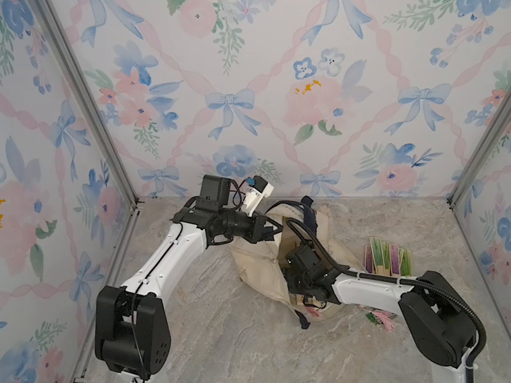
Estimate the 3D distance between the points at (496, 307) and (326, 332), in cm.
54.4
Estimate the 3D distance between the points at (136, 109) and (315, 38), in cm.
54.8
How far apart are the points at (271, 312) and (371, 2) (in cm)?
82.3
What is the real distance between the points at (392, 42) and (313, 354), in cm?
83.4
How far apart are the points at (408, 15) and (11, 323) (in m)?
1.12
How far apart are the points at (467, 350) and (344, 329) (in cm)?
39.3
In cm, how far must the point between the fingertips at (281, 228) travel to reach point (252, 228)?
10.6
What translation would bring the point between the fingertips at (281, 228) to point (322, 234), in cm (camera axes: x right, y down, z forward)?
11.2, 1.4, 7.5
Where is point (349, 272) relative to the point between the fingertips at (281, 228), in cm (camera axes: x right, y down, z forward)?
13.7, 9.3, -13.5
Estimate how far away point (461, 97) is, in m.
0.97
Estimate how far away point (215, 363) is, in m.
0.87
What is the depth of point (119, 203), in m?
1.20
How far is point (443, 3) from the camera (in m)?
0.80
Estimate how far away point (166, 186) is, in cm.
123.4
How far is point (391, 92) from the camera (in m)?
0.97
